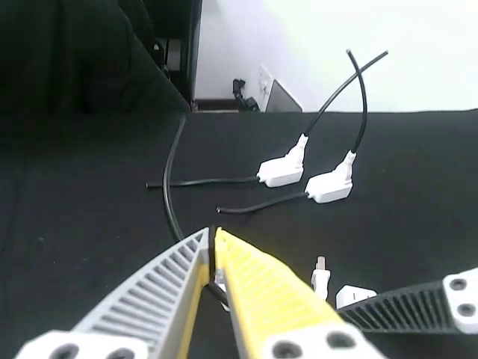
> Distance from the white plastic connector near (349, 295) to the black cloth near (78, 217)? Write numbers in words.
Twenty-six centimetres
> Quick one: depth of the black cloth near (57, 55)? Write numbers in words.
Forty-one centimetres
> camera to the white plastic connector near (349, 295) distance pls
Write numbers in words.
Twenty-eight centimetres
